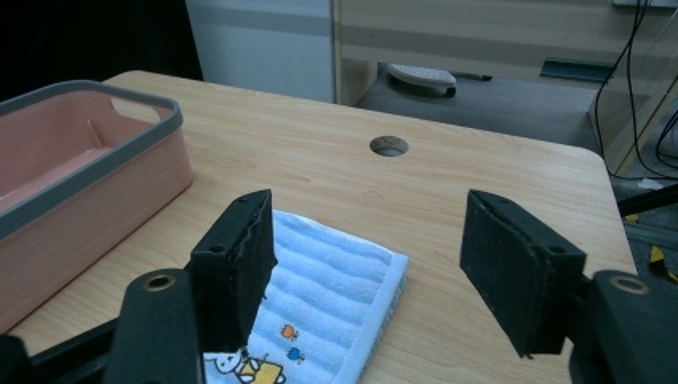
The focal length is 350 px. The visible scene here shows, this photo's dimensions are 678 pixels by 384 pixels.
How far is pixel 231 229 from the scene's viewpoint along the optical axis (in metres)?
0.08

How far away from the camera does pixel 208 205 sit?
36.4cm

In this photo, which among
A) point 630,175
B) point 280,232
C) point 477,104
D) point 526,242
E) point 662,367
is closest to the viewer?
point 662,367

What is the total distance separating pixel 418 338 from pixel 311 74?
4.746ft

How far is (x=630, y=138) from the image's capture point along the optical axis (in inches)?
48.69

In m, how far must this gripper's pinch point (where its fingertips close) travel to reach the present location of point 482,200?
0.04

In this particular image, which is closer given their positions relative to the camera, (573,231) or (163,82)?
(573,231)

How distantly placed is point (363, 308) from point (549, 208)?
0.23m

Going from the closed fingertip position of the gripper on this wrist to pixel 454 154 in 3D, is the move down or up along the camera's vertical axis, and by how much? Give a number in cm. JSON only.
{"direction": "up", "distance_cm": 5.2}

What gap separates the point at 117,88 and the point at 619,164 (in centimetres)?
160.8

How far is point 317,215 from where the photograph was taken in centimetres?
34.9

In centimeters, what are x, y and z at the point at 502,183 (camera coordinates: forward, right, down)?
(38.3, 18.2, -0.9)

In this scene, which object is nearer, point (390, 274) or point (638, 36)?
point (390, 274)

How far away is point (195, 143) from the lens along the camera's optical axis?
0.46m

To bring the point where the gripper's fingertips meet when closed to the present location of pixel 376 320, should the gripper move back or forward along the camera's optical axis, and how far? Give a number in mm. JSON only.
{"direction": "forward", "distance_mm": 128}

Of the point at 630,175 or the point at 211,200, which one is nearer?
the point at 211,200

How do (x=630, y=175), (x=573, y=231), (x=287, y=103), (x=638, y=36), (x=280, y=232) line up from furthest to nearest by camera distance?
(x=630, y=175), (x=638, y=36), (x=287, y=103), (x=573, y=231), (x=280, y=232)

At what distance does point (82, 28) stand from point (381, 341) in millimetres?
1561

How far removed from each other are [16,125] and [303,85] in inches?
51.08

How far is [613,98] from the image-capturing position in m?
1.32

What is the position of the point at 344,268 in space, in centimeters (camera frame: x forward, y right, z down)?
(27.8, 0.5, 6.1)

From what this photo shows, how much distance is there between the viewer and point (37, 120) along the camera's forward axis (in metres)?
0.39

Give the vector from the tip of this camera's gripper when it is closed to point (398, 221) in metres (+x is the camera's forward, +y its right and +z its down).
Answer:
(0.228, 0.050, 0.023)

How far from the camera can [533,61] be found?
1211mm

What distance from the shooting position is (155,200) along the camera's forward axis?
0.35 meters

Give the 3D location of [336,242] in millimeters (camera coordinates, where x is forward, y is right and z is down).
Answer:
(295, -1, 43)

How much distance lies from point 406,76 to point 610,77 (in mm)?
930
